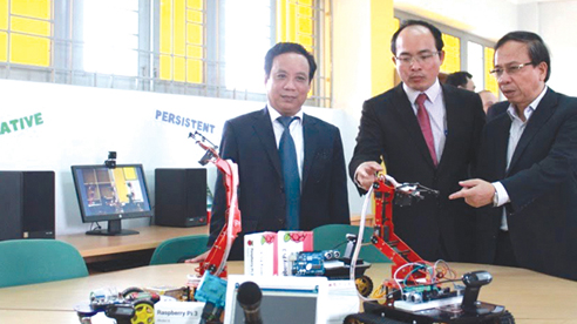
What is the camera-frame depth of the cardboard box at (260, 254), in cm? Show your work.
Edge pixels: (261, 232), (261, 276)
Real span across the view ≈ 12.0 cm
Span in the image = 276 - 232 = 44 px
Focal length ≈ 660 px
Depth = focal length · real span / span in the image = 660 · 12.0 / 44 = 180.0 cm
